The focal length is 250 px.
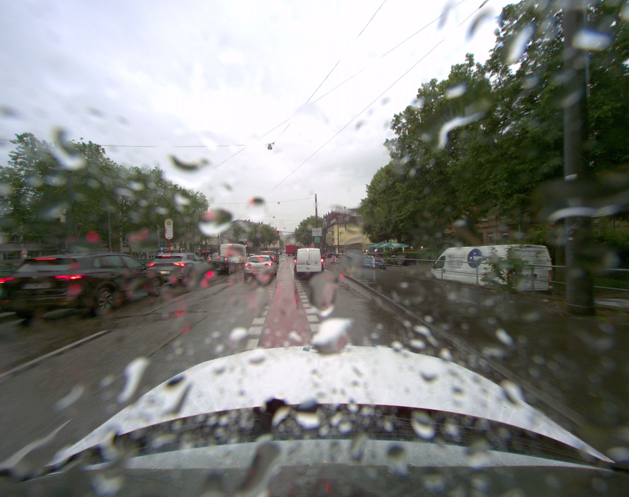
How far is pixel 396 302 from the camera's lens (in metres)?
6.90

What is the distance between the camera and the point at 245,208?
47.2 meters

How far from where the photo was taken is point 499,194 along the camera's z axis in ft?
44.4

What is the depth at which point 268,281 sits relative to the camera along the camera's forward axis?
14423 millimetres

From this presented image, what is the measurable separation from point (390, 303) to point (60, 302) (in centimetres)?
823

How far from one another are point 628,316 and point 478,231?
119 ft

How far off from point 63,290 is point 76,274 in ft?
1.39

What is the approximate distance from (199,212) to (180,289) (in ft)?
213

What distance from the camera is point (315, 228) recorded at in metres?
45.8

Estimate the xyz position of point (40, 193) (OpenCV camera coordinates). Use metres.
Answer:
(-36.91, -7.28, 35.19)

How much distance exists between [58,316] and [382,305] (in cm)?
818

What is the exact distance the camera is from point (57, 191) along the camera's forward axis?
120 feet

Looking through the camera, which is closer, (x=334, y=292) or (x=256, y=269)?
(x=334, y=292)

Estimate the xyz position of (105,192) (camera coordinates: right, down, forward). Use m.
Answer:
(-33.23, -8.78, 41.25)

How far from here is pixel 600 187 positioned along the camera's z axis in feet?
42.1

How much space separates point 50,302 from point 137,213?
172 feet

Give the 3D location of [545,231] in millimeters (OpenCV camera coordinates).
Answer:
(19582, -1429, 20858)

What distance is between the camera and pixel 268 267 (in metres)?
14.8

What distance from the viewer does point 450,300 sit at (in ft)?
21.9

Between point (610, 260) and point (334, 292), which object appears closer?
point (334, 292)

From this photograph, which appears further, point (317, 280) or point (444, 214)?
point (444, 214)

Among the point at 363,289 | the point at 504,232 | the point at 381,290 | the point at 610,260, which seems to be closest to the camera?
the point at 381,290

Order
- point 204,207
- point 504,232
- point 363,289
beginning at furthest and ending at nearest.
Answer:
point 204,207 > point 504,232 > point 363,289
